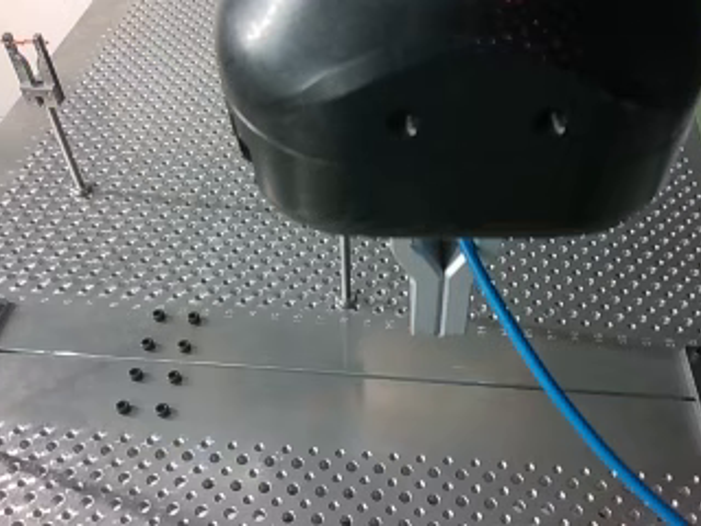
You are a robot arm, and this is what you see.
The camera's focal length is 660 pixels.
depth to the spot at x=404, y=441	50 centimetres
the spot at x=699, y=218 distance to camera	66 centimetres
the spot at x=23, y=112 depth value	79 centimetres
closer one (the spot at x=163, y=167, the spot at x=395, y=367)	The spot at x=395, y=367
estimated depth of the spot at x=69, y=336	57 centimetres
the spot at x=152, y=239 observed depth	65 centimetres
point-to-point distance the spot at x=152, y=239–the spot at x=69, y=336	12 centimetres
